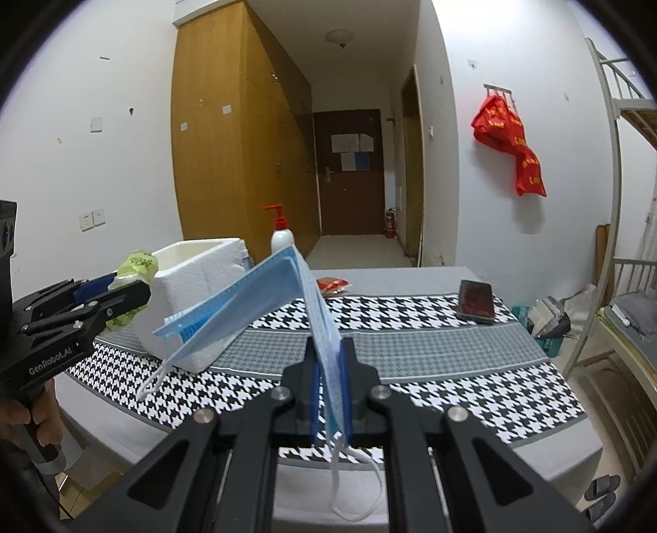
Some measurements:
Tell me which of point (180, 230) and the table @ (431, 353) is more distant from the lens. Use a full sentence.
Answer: Checking point (180, 230) against the table @ (431, 353), the farther from the camera turns out to be point (180, 230).
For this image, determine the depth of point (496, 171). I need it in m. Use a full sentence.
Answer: The depth of point (496, 171) is 1.101 metres.
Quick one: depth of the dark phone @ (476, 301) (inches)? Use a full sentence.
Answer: The dark phone @ (476, 301) appears at a camera distance of 17.2 inches.
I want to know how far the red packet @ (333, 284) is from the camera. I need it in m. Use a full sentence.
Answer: The distance from the camera to the red packet @ (333, 284) is 0.535 metres.
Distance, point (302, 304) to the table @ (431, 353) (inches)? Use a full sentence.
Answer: The straight-line distance between point (302, 304) and the table @ (431, 353) is 10.8 inches.
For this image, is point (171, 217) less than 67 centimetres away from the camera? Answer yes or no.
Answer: No
